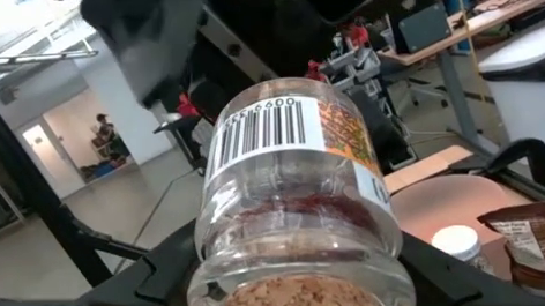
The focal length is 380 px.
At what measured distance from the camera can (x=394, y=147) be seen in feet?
0.670

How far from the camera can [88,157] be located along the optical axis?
4.648 m

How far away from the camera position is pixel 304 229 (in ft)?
0.218

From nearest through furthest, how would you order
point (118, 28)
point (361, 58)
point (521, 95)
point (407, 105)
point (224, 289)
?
point (224, 289) < point (118, 28) < point (521, 95) < point (361, 58) < point (407, 105)

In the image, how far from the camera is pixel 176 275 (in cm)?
6.5

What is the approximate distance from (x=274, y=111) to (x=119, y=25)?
0.319ft

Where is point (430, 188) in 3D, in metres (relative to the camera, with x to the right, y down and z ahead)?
(0.251, 0.058, 0.616)

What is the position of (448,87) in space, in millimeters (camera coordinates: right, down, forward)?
(1135, -425, 2513)

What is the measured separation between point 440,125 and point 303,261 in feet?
10.538

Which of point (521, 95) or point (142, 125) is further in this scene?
point (142, 125)

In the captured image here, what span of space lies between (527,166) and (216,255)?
0.732 meters

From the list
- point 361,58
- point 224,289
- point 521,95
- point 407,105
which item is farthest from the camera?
point 407,105

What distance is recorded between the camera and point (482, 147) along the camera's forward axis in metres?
2.406

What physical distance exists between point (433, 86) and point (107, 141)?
3.829 metres

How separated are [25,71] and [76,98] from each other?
638 millimetres

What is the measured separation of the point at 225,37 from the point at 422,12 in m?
2.196

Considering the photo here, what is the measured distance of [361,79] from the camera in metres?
2.182

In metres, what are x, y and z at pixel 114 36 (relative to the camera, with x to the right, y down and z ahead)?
(-0.064, -0.047, 0.148)

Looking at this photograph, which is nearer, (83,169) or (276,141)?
(276,141)

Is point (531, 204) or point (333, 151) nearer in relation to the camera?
point (333, 151)

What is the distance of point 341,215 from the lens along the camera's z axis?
71 mm

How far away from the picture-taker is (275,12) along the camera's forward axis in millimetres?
174

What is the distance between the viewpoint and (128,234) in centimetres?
370.6
